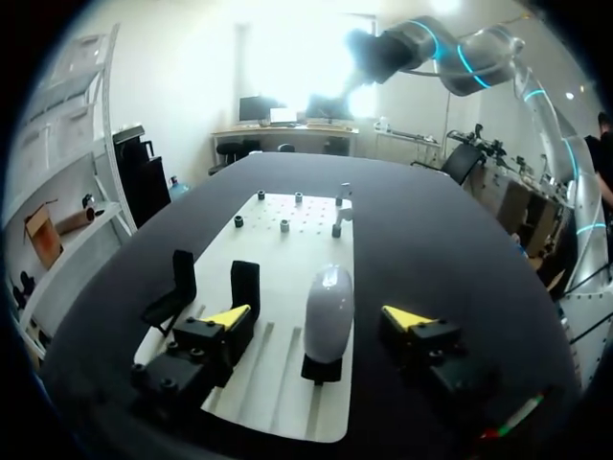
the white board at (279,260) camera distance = 19.3 centimetres
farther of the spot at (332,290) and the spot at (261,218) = the spot at (261,218)
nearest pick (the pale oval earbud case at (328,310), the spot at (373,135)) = the pale oval earbud case at (328,310)
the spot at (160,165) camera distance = 107.8 centimetres
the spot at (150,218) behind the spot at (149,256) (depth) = 7.5 centimetres
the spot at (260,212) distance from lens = 27.1 centimetres
